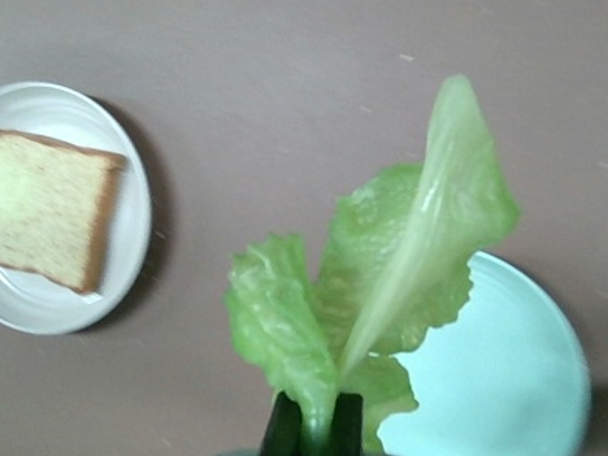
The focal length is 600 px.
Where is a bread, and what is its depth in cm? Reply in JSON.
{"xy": [28, 202], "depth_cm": 47.4}
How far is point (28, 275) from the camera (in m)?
0.489
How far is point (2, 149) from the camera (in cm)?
47.4
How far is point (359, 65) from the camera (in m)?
0.434
